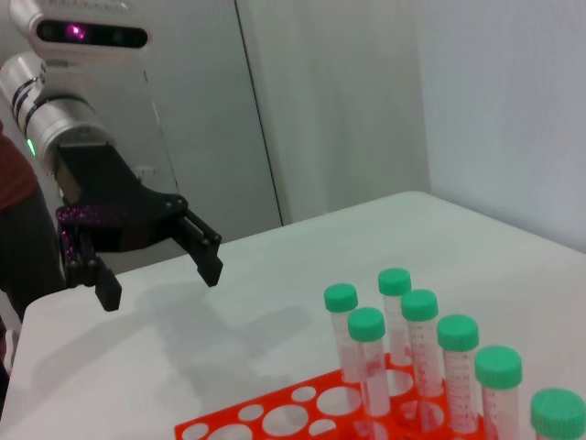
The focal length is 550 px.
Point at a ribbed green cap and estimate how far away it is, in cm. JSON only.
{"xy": [499, 370], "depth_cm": 24.3}
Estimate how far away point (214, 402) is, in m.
0.464
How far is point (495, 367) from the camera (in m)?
0.246
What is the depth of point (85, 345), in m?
0.597
